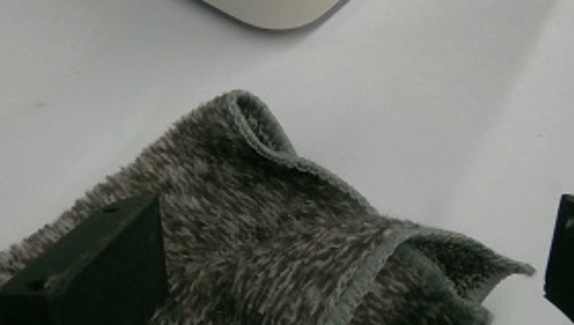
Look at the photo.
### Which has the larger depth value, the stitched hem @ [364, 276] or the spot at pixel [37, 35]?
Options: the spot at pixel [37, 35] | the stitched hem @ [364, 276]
the spot at pixel [37, 35]

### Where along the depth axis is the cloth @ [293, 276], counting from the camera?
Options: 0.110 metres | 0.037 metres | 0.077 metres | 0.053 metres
0.110 metres

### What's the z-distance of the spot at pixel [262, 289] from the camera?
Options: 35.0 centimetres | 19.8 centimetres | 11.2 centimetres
11.2 centimetres

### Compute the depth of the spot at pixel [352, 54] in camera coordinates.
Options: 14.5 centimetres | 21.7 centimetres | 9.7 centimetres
21.7 centimetres

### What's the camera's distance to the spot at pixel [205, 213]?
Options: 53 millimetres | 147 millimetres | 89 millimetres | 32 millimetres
147 millimetres

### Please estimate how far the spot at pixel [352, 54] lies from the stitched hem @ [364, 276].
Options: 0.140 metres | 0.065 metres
0.140 metres

